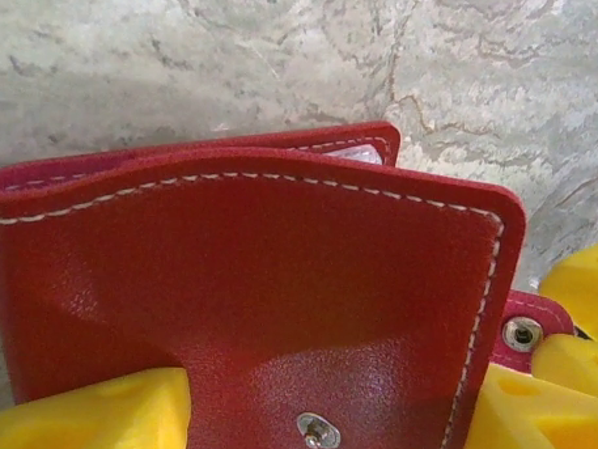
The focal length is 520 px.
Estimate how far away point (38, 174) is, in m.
0.069
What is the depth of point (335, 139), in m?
0.099
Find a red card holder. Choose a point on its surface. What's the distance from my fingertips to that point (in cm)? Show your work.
Where the fingertips would meet: pixel (314, 390), depth ~ 9.3 cm
Red card holder: pixel (319, 282), depth ~ 7.4 cm
Forward = object depth - fingertip depth = 7.4 - 9.3 = -1.9 cm
Right of the fingertips ~ 0.0 cm
Down from the fingertips ~ -2.3 cm
Distance = sqrt(forward**2 + right**2 + down**2) = sqrt((-1.9)**2 + 0.0**2 + (-2.3)**2) = 3.0 cm
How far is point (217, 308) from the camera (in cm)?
7.6
